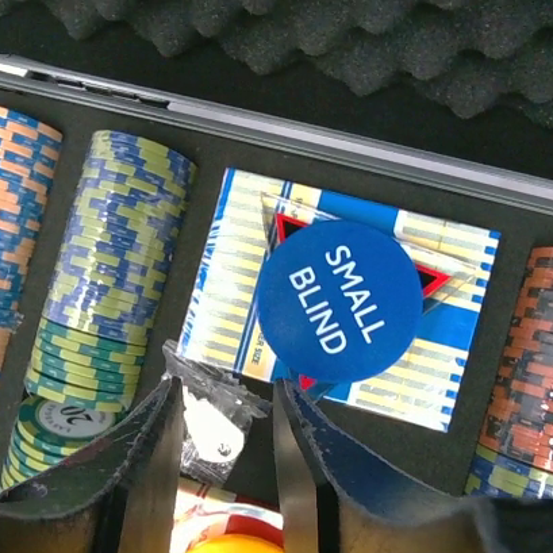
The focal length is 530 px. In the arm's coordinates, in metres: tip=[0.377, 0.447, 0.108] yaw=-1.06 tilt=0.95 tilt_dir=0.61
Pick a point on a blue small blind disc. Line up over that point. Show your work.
Blue small blind disc: pixel (340, 290)
Spot straight below the gripper: (240, 384)
Offset right in the picture ≈ 0.031 m
Offset up in the picture ≈ 0.029 m
Picture right, in the arm's axes = (cos(yaw), sin(yaw)) = (cos(-1.06), sin(-1.06)) = (0.489, -0.872)
Picture up, in the arm's axes = (-sin(yaw), cos(yaw)) = (0.872, 0.489)
Move = offset right × picture right + offset up × picture up = 0.031 × (0.489, -0.872) + 0.029 × (0.872, 0.489) = (0.040, -0.013) m
New position = tip + move = (0.377, 0.447) + (0.040, -0.013) = (0.417, 0.434) m
Distance to move = √(0.040² + (-0.013)²) = 0.042 m
Lined up before moving (within 0.02 m)? 0.042 ≥ 0.02, so no
